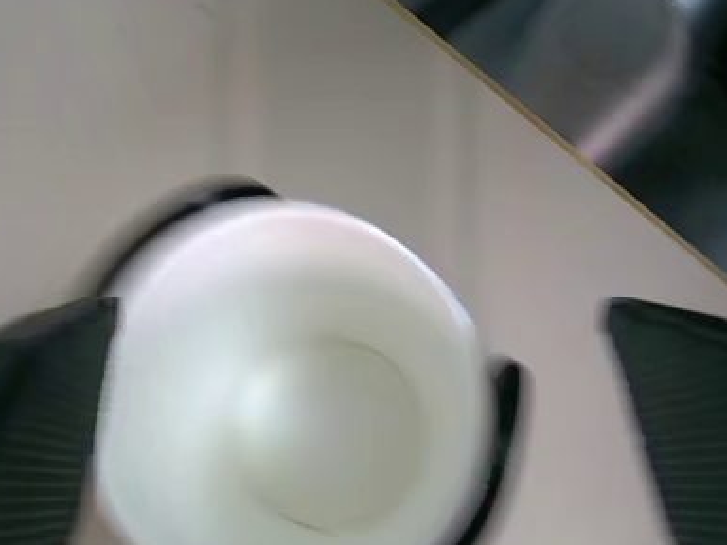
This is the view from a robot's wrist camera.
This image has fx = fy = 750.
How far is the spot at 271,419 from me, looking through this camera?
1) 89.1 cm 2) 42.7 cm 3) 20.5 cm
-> 3
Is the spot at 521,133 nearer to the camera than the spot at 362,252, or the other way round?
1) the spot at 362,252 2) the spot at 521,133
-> 1
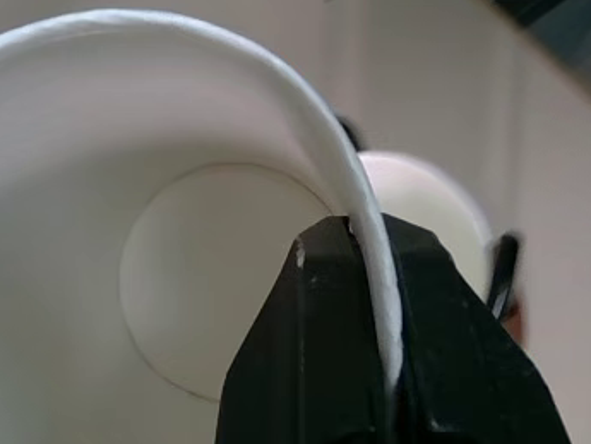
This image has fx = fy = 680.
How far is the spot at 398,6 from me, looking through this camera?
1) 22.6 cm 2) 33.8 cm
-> 2
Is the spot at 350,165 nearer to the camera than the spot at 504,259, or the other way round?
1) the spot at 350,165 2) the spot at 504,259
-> 1
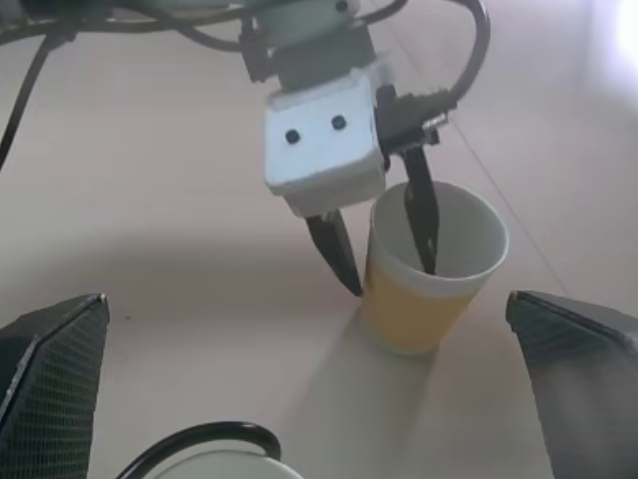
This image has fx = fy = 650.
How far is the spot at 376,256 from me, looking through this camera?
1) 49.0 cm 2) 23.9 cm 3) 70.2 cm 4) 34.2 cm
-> 4
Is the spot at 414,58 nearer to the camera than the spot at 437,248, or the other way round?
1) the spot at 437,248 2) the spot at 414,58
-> 1
